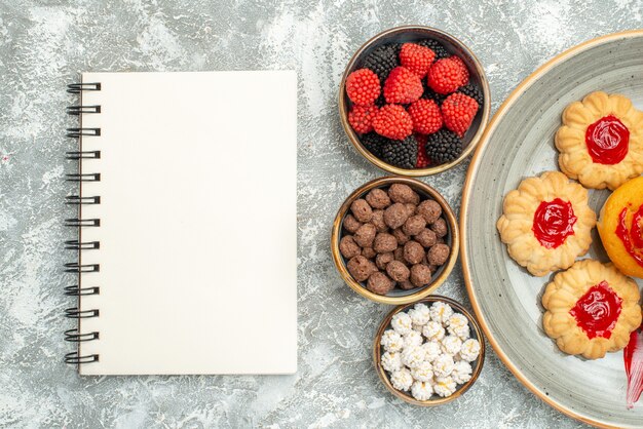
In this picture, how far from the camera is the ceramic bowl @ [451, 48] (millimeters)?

573 millimeters

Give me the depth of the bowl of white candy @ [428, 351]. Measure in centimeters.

57.2 centimeters

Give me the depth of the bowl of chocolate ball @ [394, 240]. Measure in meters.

0.560 meters

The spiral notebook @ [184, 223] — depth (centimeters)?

60.6 centimeters

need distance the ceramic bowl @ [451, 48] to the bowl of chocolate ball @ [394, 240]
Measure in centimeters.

13.6 centimeters

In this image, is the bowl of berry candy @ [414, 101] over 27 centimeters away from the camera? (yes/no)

Yes

